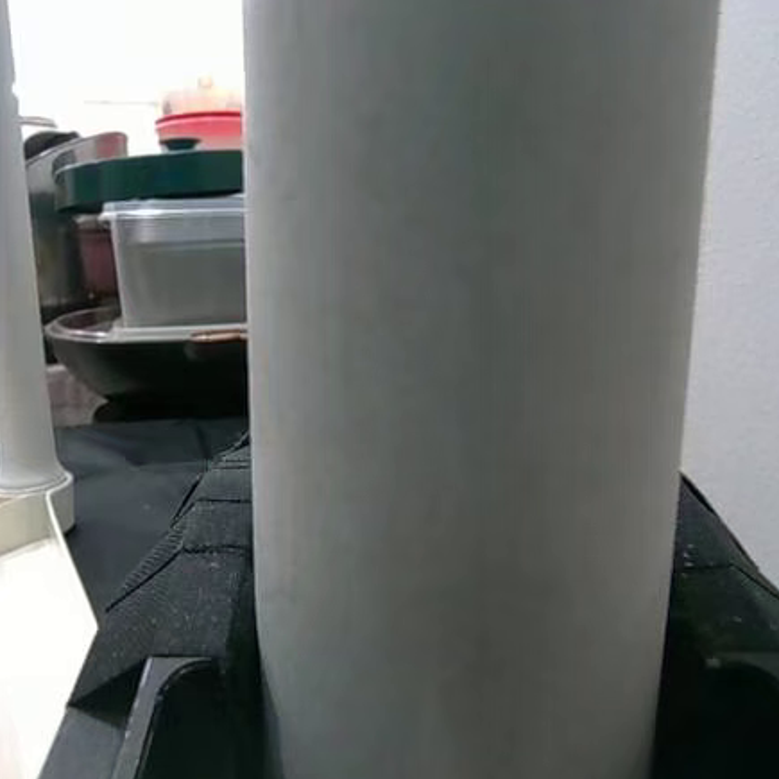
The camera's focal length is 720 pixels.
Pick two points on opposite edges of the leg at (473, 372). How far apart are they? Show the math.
True span ≈ 3.8 cm
Edges: (249, 372), (686, 372)
Apparent span = 686 - 249 = 437 px
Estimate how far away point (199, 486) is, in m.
0.08
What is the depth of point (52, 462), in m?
0.51
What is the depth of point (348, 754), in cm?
5.8
